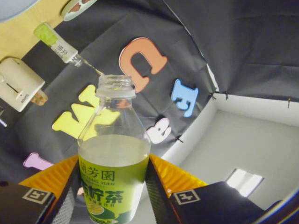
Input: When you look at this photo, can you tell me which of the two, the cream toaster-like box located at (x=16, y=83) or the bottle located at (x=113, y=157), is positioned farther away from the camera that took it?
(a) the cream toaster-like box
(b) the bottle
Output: (a)
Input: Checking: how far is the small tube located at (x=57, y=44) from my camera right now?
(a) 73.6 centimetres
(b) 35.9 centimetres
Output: (b)
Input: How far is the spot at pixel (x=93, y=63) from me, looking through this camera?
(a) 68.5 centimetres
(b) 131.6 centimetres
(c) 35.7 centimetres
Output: (a)
